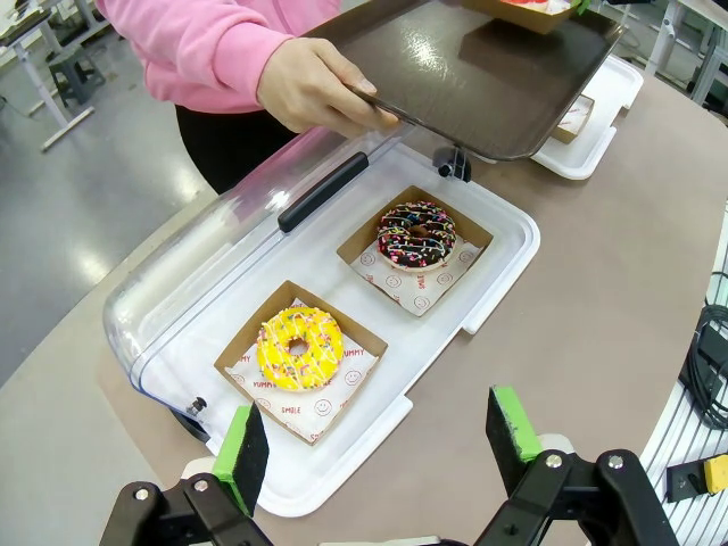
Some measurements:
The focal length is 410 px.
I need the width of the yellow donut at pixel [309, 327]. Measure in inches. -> I'd put it at 3.6 in.
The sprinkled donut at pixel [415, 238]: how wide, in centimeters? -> That'd be about 9.1 cm.
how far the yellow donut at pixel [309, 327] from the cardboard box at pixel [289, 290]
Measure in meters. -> Straight line: 0.057 m.
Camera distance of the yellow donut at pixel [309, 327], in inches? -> About 16.9 in from the camera.
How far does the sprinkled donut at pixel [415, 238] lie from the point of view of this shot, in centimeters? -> Its depth is about 47.3 cm.
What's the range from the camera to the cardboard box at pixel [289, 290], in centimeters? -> Depth: 46.2 cm.
